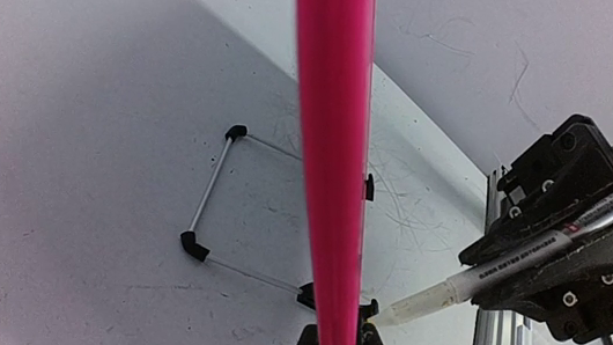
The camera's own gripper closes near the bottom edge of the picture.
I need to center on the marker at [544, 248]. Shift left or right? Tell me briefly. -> Right for the marker at [544, 248].
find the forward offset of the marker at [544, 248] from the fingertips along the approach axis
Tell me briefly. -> Approximately 31 millimeters.
